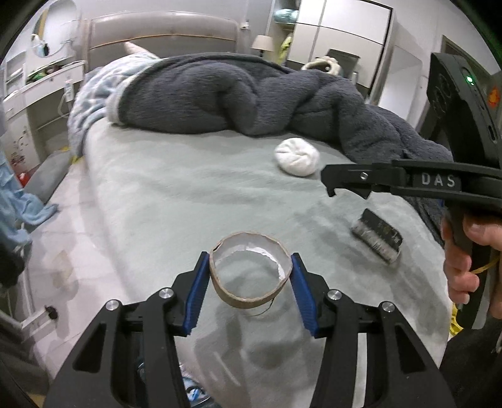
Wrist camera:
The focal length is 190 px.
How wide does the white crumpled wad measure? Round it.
Around 7 cm across.
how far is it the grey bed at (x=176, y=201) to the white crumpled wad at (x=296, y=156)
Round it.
Estimated: 18 cm.
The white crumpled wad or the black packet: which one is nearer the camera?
The closer one is the black packet.
